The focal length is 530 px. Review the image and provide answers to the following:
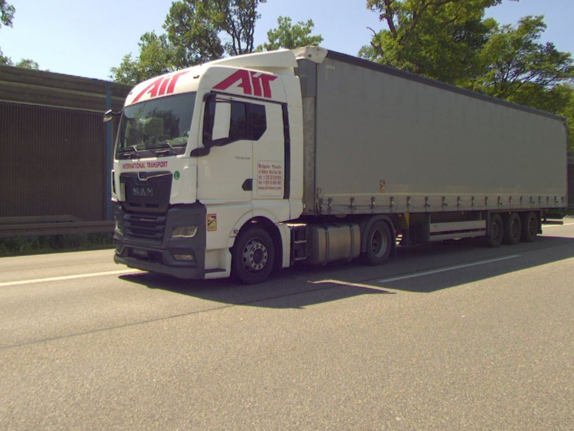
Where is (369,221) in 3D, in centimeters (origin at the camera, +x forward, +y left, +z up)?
(1116, -164, -11)

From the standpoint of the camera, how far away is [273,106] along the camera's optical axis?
8.93m

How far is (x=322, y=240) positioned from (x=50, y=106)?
9.53 meters

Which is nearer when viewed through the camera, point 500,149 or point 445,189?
point 445,189

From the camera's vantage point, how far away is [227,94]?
8157 mm

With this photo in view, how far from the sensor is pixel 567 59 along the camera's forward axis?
54366 millimetres

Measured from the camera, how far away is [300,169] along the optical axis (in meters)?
9.43

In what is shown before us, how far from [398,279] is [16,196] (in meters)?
10.5

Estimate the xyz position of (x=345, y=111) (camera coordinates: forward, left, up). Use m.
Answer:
(10.16, -1.07, 1.89)

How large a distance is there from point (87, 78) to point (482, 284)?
487 inches

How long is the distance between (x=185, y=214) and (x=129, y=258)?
182 cm

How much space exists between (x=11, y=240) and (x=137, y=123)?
595 cm

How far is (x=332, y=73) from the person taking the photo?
9.50m

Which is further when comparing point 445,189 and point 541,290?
point 445,189

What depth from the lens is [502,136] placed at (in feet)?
51.0

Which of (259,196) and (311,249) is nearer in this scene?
(259,196)

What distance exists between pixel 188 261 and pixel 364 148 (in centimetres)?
451

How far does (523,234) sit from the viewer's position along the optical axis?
55.3 feet

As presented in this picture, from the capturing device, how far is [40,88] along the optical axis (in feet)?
47.3

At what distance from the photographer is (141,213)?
29.0 ft

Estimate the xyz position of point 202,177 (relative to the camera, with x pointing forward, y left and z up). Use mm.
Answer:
(7805, 1263, 542)

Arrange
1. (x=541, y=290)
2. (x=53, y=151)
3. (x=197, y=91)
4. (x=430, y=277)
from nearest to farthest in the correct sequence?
(x=197, y=91) → (x=541, y=290) → (x=430, y=277) → (x=53, y=151)

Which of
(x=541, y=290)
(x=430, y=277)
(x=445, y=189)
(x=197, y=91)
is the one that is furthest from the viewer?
(x=445, y=189)
